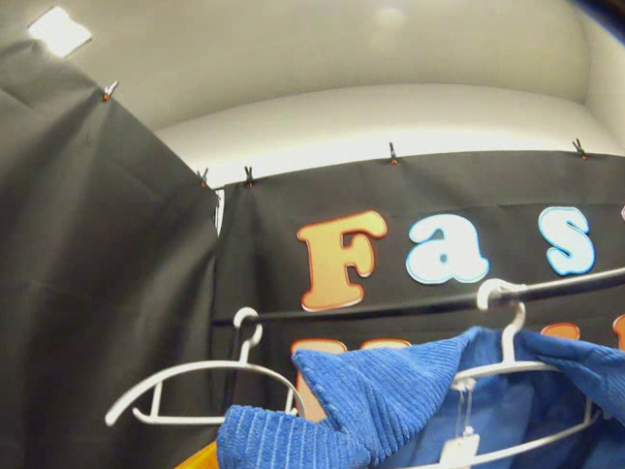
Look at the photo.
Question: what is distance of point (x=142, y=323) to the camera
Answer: 630 mm

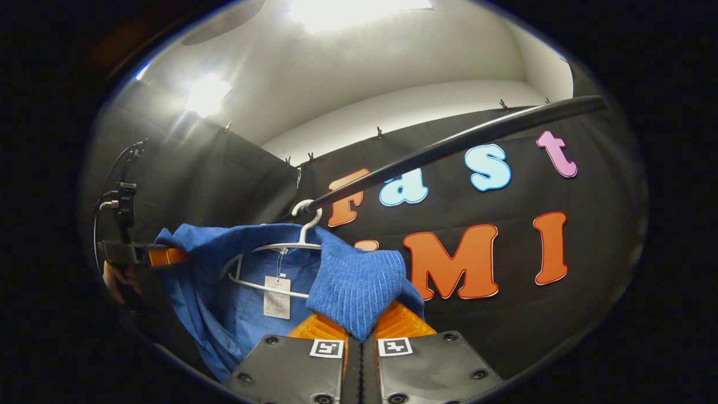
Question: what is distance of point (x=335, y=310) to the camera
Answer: 94 mm

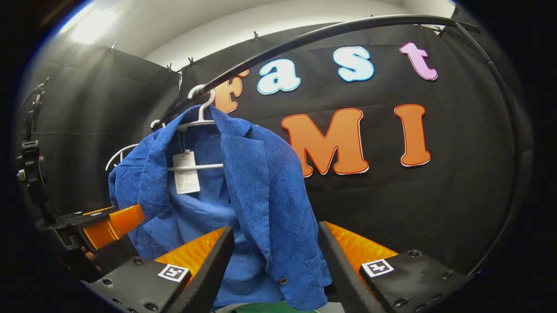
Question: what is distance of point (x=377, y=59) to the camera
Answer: 620 mm

